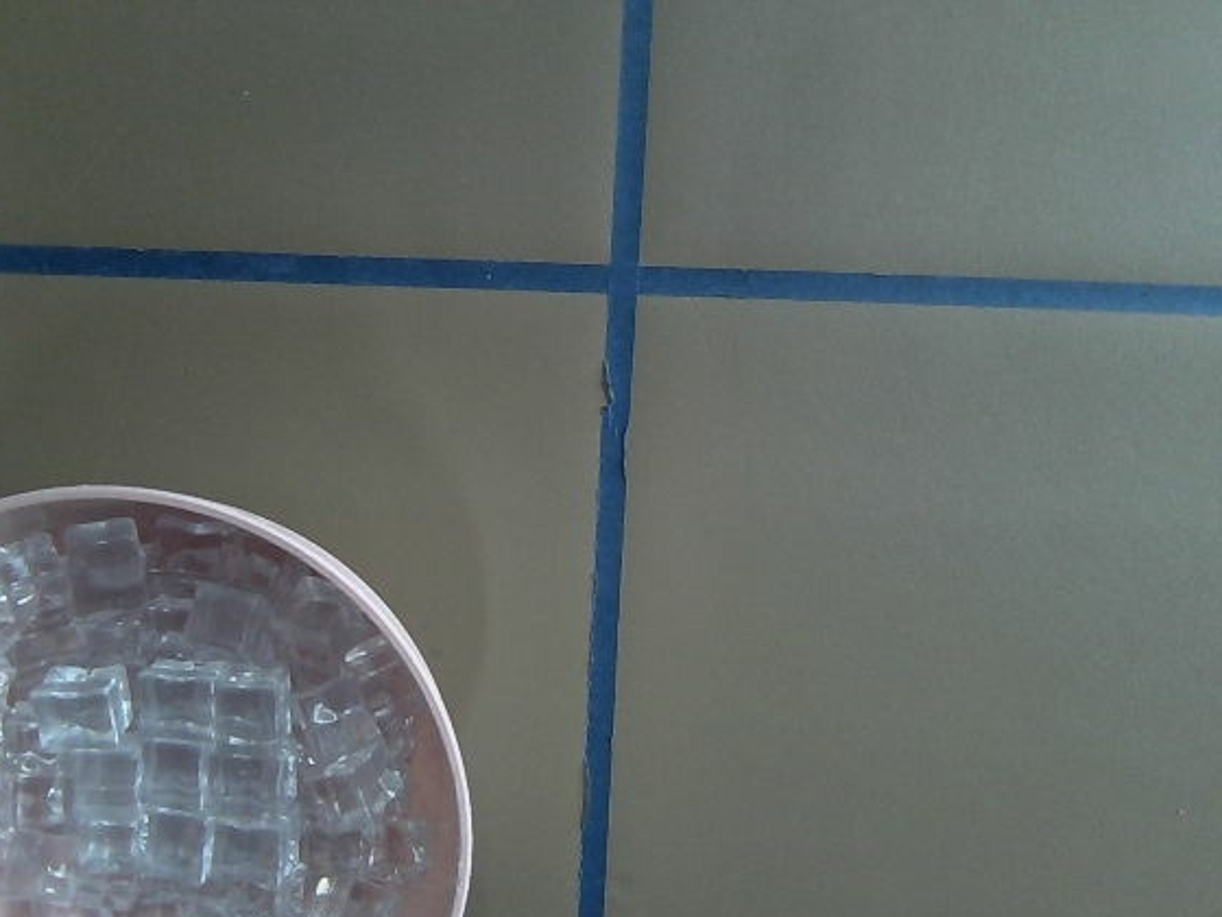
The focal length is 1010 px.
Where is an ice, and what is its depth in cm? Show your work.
Pixel: (105, 555)
Edges: (68, 570), (144, 560)
Size in pixels = sqrt((144 - 68)^2 + (570 - 560)^2) = 77 px
Real size ≈ 2.4 cm
Depth = focal length * real size / size in pixels = 1010 * 2.4 / 77 = 31.5 cm
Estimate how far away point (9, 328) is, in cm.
36.5
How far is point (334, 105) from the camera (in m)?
0.35
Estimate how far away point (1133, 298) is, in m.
0.36
